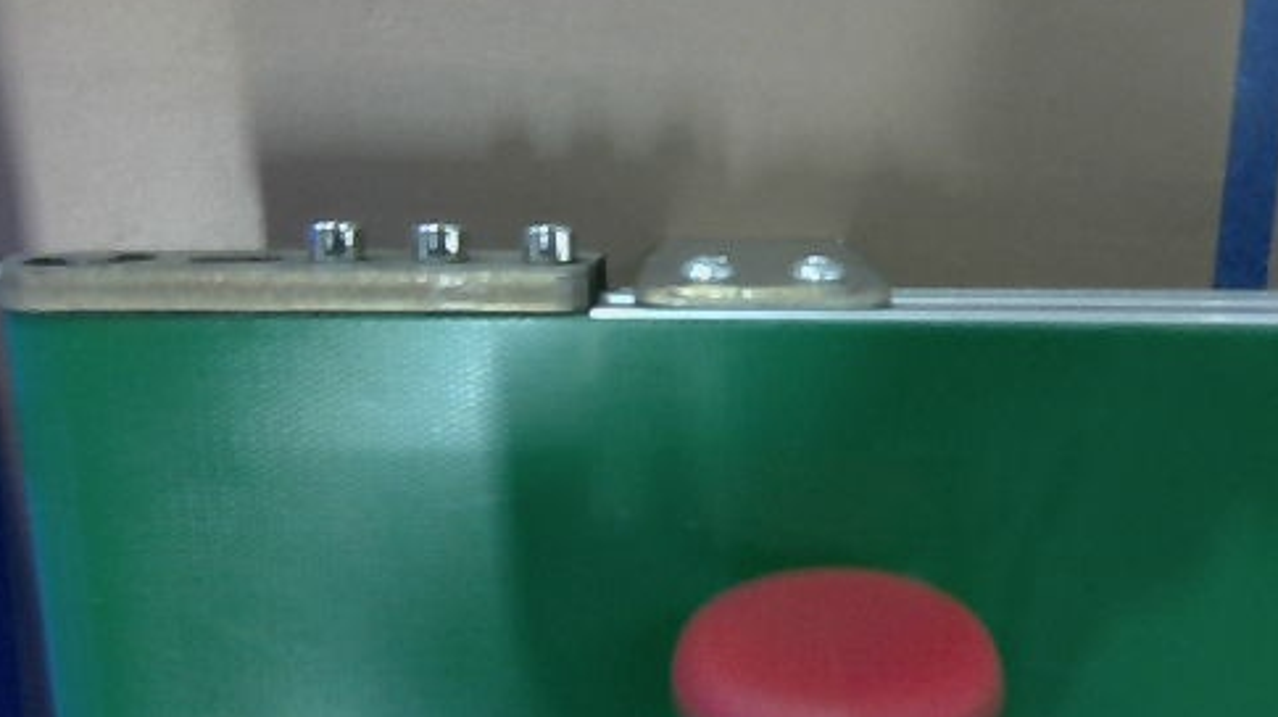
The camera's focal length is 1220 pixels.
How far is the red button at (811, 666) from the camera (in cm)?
14.6
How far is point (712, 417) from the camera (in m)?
0.164
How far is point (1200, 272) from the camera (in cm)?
22.7
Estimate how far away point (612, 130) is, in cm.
22.1
